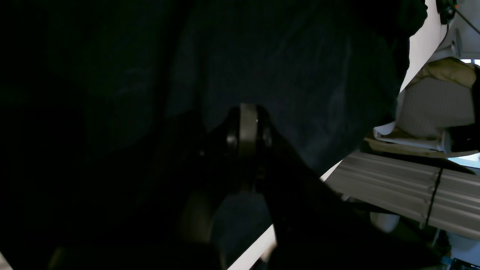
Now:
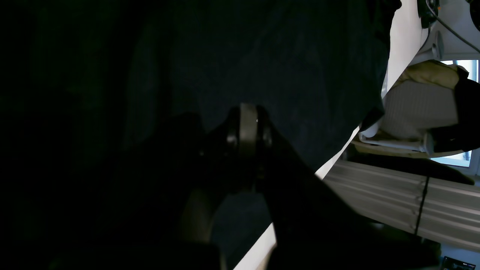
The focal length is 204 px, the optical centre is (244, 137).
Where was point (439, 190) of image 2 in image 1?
[452, 181]
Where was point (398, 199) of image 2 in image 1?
[410, 189]
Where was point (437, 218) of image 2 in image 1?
[449, 207]
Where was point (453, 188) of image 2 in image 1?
[467, 179]
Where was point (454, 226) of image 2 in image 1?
[465, 215]
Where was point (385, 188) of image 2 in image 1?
[398, 178]
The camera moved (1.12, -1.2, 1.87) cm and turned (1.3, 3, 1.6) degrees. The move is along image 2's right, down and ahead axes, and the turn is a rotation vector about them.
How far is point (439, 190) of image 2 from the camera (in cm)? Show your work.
In image 1: (452, 181)
Lens distortion: too large to triangulate
Estimated depth ≈ 25.7 cm
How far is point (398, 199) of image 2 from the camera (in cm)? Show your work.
In image 1: (410, 189)
Lens distortion: small
Without the rotation = (410, 189) rotated by (-1.3, -3, -1.6) degrees = (395, 187)
Disparity in y = 187 - 199 = -12 px
Pixels from centre = 187 - 137 = 50 px
Depth = (focal length * move down - pixels from centre * move ahead) / disparity = (204 * (-1.2) - 50 * 1.87) / (-12) = (-244.8 - 93.5) / (-12) = -338.3 / (-12) = 28.2 cm
